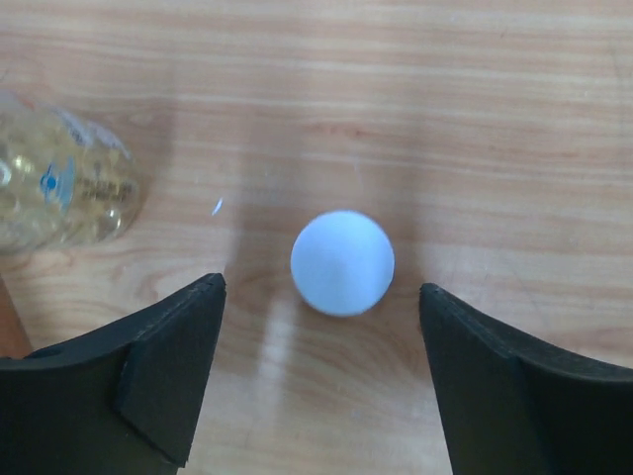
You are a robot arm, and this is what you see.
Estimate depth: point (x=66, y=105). It's roughly 0.16 meters from the lens.
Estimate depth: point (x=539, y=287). It's roughly 0.15 meters from the lens.
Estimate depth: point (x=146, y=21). It's roughly 0.16 meters from the lens.
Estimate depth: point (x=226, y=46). It's roughly 0.15 meters from the lens.
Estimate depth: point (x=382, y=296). It's roughly 0.16 meters from the lens.
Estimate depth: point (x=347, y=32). It's roughly 0.15 meters from the lens.
